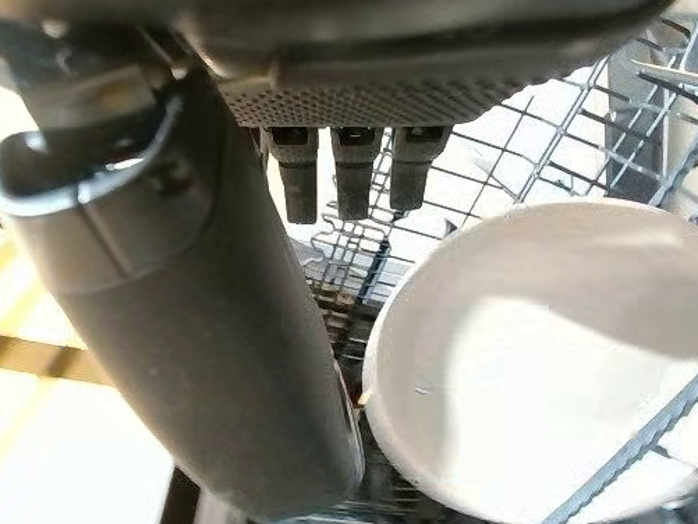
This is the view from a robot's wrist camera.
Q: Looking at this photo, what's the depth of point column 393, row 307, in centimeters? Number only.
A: 26.1
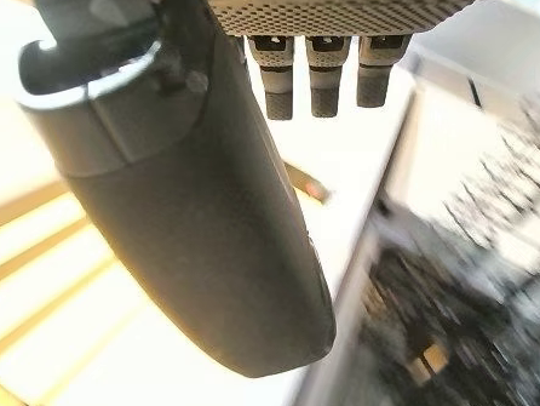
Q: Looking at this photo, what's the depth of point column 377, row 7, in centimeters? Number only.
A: 6.4
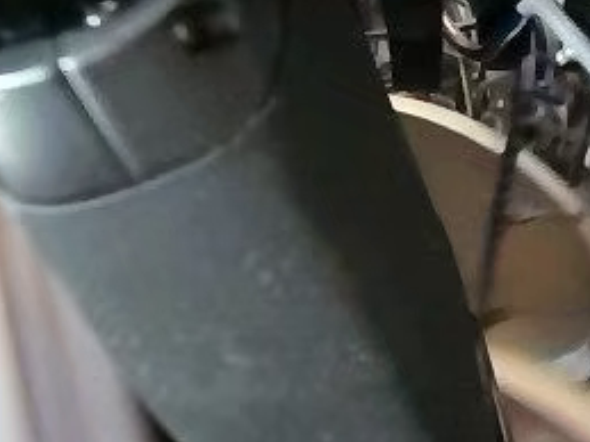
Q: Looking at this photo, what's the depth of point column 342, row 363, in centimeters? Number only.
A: 7.2
